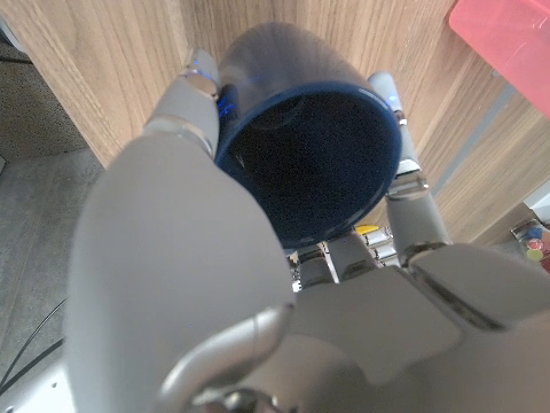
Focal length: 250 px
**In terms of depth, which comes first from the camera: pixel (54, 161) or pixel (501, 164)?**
Pixel (501, 164)

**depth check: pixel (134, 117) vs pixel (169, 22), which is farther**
Pixel (134, 117)

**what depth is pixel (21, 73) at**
90.3 centimetres

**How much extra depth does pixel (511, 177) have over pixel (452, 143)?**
12.0 centimetres

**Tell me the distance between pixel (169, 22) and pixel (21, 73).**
120.4 centimetres

